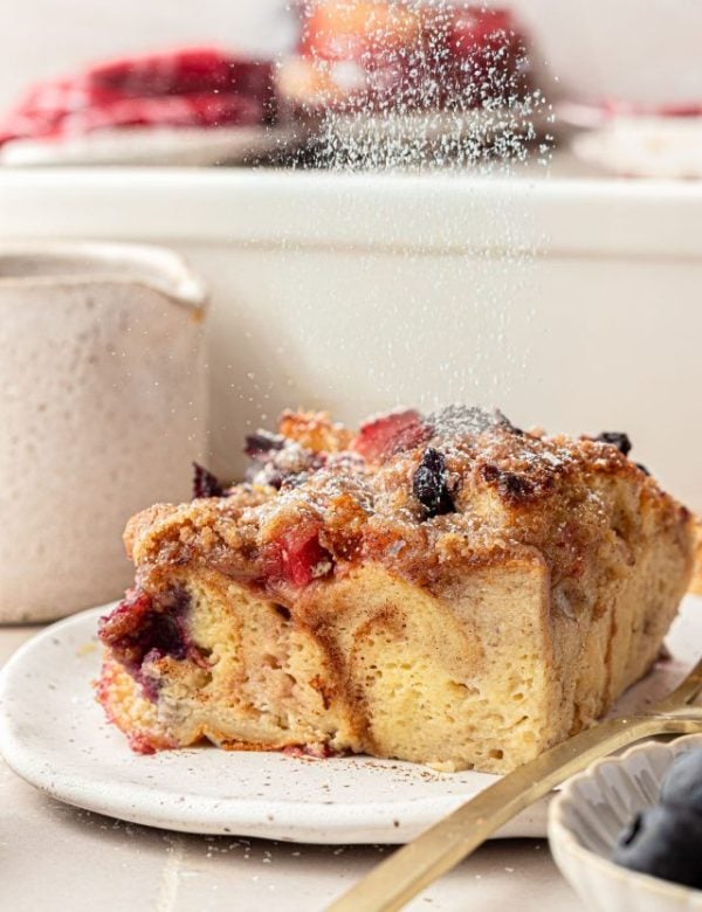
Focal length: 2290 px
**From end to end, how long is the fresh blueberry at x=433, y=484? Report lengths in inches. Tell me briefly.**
Looks like 0.5 inches.

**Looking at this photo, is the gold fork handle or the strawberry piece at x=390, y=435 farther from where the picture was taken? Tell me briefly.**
The strawberry piece is farther.

